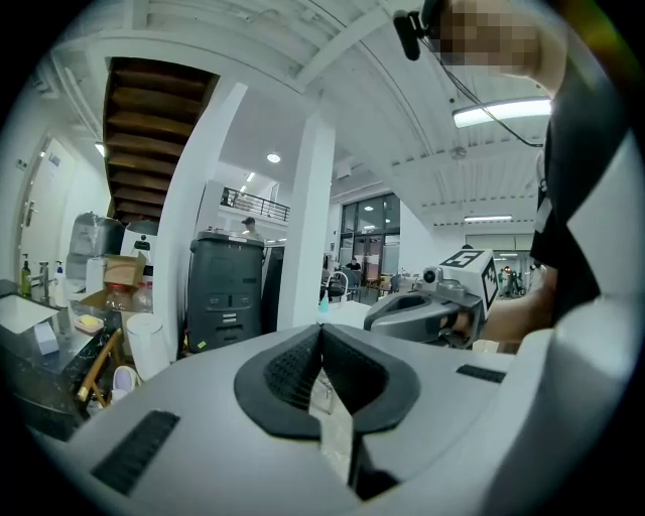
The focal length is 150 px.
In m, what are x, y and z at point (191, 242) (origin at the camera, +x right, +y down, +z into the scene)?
(-0.968, -0.084, 0.939)

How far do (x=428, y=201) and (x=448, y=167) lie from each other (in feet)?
4.674

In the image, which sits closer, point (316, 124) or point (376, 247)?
point (316, 124)

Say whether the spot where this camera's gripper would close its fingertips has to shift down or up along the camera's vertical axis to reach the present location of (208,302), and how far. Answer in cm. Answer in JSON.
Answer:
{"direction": "down", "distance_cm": 29.1}

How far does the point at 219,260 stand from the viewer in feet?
3.121

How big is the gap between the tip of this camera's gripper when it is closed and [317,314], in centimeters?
109.6

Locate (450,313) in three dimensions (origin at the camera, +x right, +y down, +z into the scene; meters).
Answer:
(0.137, 0.064, 0.125)

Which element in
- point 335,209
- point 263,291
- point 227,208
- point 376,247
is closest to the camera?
point 263,291

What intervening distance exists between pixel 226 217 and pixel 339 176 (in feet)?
15.590

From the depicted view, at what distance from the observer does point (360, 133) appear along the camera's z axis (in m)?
1.581

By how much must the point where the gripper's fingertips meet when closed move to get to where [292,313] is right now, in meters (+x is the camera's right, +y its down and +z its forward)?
(-0.197, 0.354, 0.861)

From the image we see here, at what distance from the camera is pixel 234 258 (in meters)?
1.028

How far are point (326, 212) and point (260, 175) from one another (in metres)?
5.182

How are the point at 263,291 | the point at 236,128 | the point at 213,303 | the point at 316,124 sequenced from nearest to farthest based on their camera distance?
the point at 213,303 → the point at 316,124 → the point at 263,291 → the point at 236,128

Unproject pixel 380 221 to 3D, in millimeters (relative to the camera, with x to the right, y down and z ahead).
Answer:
(2725, -1485, 6607)

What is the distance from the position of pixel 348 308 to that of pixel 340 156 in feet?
16.339

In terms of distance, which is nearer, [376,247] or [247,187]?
[247,187]

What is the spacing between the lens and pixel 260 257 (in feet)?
3.938

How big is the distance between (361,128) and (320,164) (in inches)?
40.92

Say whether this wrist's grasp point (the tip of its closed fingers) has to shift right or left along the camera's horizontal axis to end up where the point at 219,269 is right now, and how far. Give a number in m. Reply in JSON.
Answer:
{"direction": "left", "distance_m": 0.724}

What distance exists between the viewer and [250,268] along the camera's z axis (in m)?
1.121

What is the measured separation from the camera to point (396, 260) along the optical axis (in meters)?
5.777

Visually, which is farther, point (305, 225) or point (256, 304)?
point (256, 304)

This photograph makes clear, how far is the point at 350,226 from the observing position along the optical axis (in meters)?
7.497

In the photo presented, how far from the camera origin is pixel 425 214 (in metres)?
3.611

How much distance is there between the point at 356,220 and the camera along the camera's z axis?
7.366 meters

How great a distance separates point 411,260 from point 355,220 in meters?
3.437
